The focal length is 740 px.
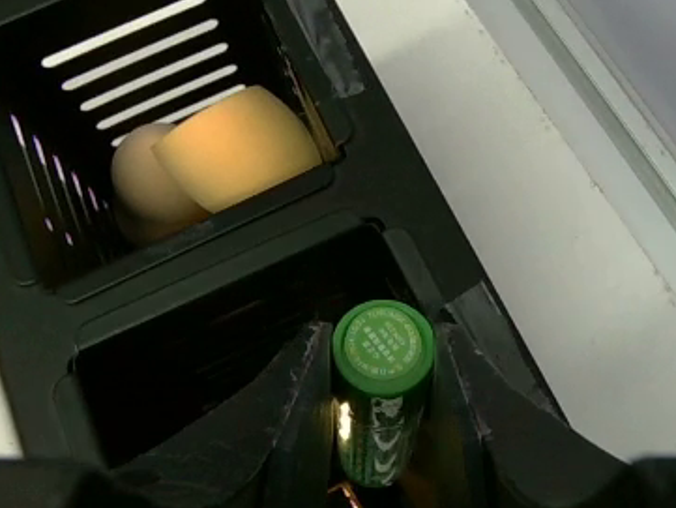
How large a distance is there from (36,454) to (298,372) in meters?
0.076

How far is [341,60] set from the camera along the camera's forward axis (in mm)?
181

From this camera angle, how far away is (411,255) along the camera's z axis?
0.164 metres

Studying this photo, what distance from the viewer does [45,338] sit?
16.6 cm

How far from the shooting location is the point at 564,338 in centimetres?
28.3

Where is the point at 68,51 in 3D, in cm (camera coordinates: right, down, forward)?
(-7.6, -5.7, 21.0)

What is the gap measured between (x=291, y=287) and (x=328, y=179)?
2.8 centimetres

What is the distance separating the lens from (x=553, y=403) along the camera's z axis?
152mm

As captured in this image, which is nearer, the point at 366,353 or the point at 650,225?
the point at 366,353

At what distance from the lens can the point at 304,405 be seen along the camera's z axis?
10.2 centimetres

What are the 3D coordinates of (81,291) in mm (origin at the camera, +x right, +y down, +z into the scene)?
(-57, 8, 168)

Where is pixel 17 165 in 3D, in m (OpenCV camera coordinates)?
(-0.080, -0.022, 0.188)

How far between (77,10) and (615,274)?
0.215m

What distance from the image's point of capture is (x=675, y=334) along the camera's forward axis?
0.281m

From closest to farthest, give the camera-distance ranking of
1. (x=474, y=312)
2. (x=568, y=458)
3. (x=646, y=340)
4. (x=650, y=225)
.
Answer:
(x=568, y=458)
(x=474, y=312)
(x=646, y=340)
(x=650, y=225)

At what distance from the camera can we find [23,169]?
7.50 inches

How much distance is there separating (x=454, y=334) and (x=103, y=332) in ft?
0.257

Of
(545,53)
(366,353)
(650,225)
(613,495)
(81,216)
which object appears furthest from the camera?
(545,53)

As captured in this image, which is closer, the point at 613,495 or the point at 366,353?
the point at 613,495

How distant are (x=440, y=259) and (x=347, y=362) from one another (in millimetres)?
43

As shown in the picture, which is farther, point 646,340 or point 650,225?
point 650,225

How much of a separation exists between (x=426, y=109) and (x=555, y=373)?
123mm

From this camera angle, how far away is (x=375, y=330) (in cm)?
13.3
